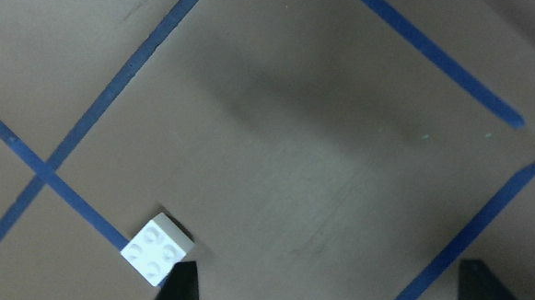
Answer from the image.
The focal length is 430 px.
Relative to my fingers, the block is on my left.
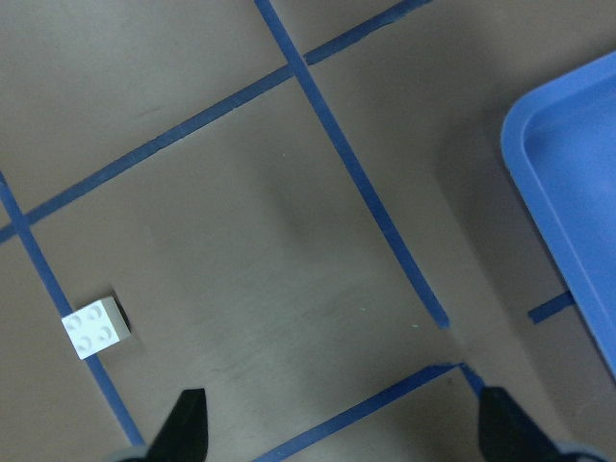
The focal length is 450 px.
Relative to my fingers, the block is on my left.
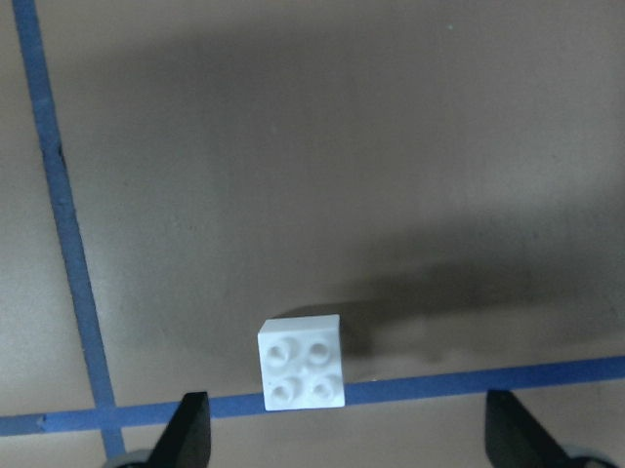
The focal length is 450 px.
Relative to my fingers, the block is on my left.
